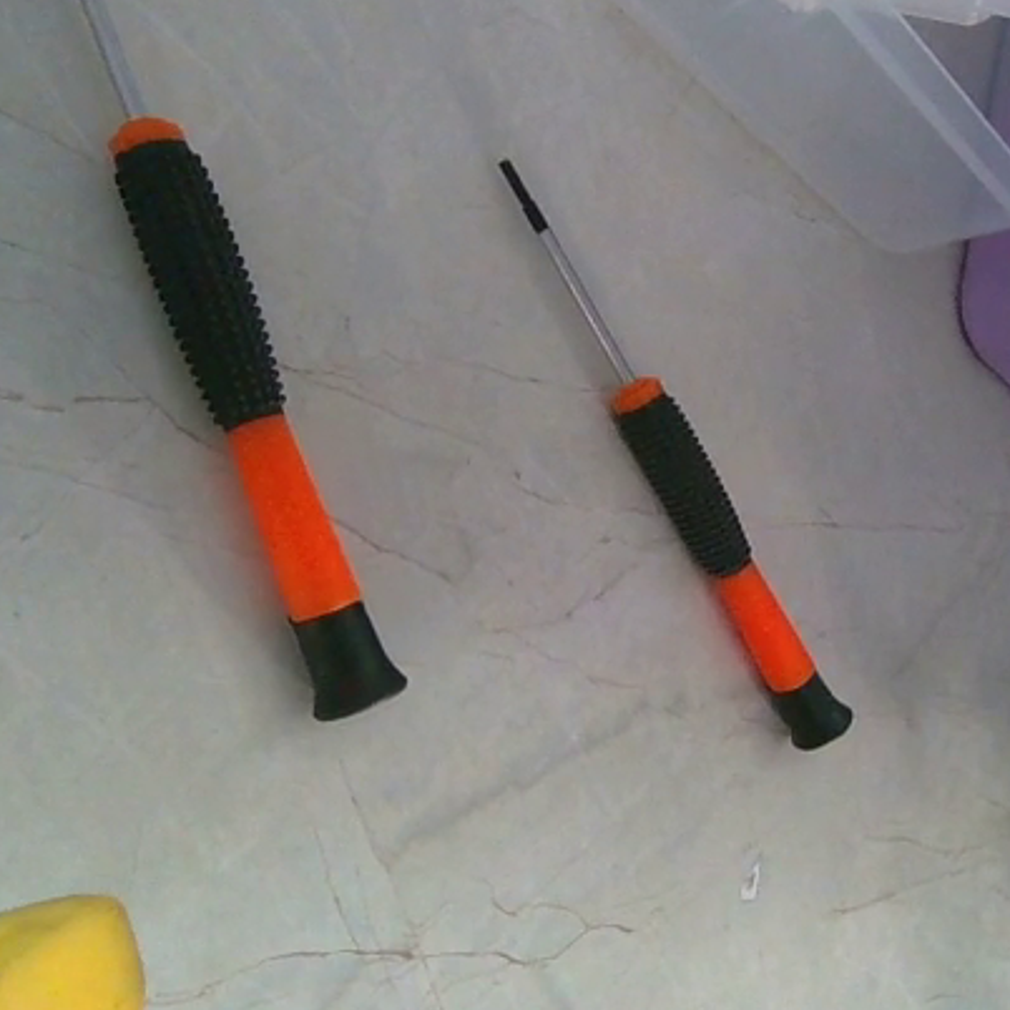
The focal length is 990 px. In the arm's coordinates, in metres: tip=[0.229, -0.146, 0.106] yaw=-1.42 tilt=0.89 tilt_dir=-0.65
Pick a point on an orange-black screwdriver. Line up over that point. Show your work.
Orange-black screwdriver: pixel (704, 513)
Going straight down, the gripper lands at: (264, 847)
Offset right in the picture: about 0.087 m
Offset up in the picture: about 0.063 m
Picture right, in the arm's axes = (cos(yaw), sin(yaw)) = (cos(-1.42), sin(-1.42)) = (0.150, -0.989)
Picture up, in the arm's axes = (-sin(yaw), cos(yaw)) = (0.989, 0.150)
Move = offset right * picture right + offset up * picture up = 0.087 * (0.150, -0.989) + 0.063 * (0.989, 0.150) = (0.075, -0.077) m
Target = tip + move = (0.229, -0.146) + (0.075, -0.077) = (0.304, -0.223) m
Length of the move = sqrt(0.075^2 + (-0.077)^2) = 0.107 m
Lined up to begin with (within 0.02 m)? 0.107 >= 0.02, so no
